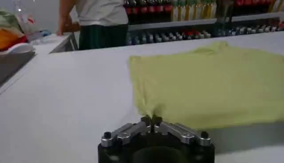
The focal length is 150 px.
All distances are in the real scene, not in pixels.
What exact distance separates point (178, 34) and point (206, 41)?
2.883ft

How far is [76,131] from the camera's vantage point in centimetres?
29.1

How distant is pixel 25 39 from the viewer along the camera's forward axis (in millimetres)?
801

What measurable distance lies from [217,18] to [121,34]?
982 mm

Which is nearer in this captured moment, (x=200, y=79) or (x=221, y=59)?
(x=200, y=79)

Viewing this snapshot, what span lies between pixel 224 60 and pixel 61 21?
920mm

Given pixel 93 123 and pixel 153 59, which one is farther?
pixel 153 59

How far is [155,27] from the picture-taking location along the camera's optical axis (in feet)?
4.40

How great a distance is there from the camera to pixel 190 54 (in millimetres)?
559

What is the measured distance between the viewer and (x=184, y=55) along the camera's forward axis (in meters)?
0.56

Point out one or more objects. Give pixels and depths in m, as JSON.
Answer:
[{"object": "T-shirt", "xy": [208, 86], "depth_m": 0.374}, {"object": "counter", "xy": [67, 98], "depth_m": 0.383}]

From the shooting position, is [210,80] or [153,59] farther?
[153,59]

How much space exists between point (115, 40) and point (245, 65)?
0.74m

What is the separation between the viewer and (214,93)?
0.35m

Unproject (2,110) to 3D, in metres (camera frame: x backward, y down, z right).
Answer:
(-0.356, 0.067, -0.343)

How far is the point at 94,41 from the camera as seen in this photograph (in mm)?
897

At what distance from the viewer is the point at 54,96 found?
39.3cm

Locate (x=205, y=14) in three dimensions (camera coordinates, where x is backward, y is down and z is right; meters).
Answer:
(-1.361, -0.646, 0.592)
